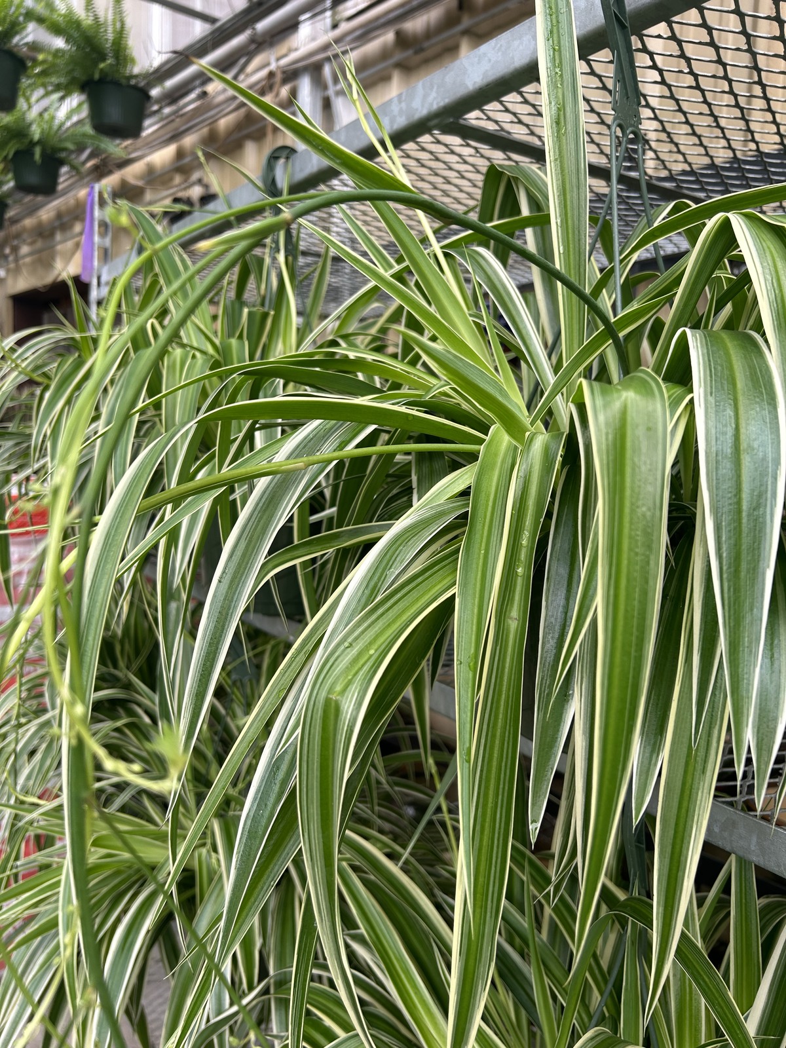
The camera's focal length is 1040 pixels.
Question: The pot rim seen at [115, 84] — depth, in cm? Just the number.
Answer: 384

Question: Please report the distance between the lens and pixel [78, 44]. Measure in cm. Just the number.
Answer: 385

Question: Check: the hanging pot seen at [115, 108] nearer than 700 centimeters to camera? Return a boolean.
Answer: True

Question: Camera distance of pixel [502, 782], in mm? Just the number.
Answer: 1292

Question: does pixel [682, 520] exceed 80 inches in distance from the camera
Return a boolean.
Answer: False

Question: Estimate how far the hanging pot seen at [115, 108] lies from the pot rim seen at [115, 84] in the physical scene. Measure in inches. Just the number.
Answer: 4

